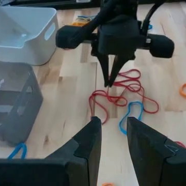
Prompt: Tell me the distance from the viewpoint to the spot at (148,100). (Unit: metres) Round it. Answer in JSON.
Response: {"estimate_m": 0.33}

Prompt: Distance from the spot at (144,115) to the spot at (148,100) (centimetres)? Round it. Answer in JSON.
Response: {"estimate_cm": 4}

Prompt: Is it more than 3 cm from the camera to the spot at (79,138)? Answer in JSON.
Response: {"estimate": true}

